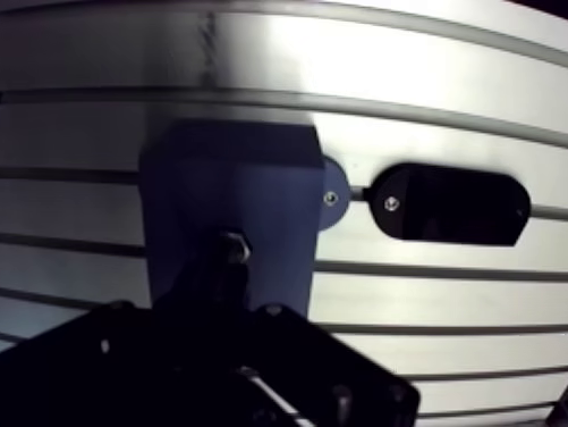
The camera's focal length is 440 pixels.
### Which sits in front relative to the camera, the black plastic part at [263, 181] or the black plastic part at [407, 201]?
the black plastic part at [263, 181]

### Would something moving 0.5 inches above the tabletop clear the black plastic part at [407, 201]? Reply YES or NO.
NO

